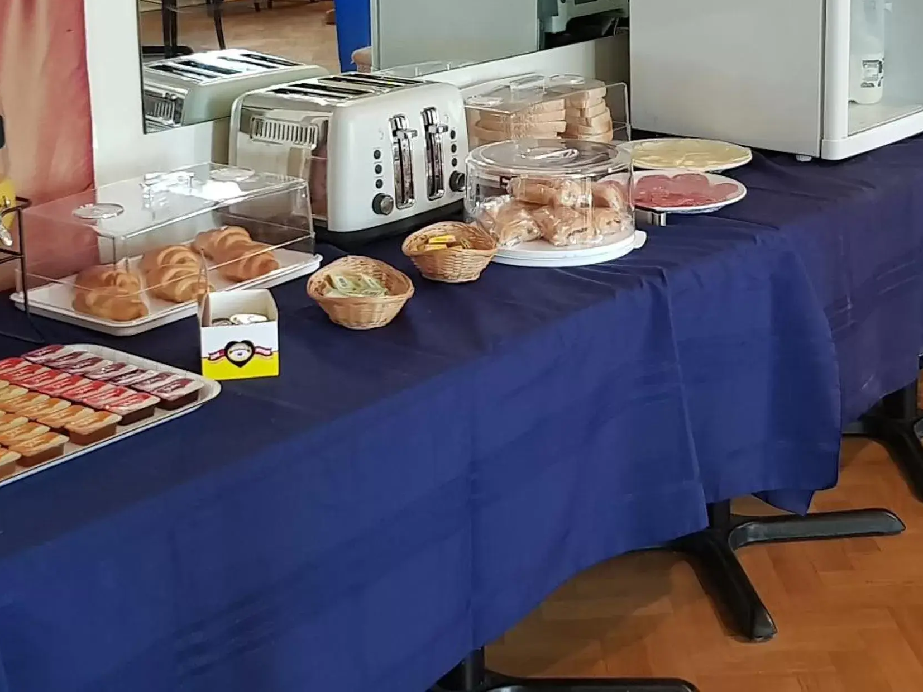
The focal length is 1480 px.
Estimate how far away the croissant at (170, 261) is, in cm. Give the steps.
Endpoints: (140, 264), (200, 257)
Physical span: about 7.5 cm
Span in pixels = sqrt((200 - 140)^2 + (264 - 257)^2) = 60 px
Distance = focal length * physical span / span in pixels = 1480 * 7.5 / 60 = 185.0 cm
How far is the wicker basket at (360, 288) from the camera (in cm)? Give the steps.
Endpoints: (306, 291), (414, 291)
Physical span: about 12.8 cm
Span in pixels = 414 - 306 = 108 px
Distance = focal length * physical span / span in pixels = 1480 * 12.8 / 108 = 175.4 cm
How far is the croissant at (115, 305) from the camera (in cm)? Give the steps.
Endpoints: (73, 298), (148, 311)
Physical span: about 9.0 cm
Span in pixels = sqrt((148 - 73)^2 + (311 - 298)^2) = 76 px
Distance = focal length * physical span / span in pixels = 1480 * 9.0 / 76 = 175.3 cm
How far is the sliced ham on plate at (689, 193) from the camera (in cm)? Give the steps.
Endpoints: (632, 191), (745, 189)
Physical span: about 17.7 cm
Span in pixels = sqrt((745 - 632)^2 + (191 - 189)^2) = 113 px
Distance = focal length * physical span / span in pixels = 1480 * 17.7 / 113 = 231.8 cm
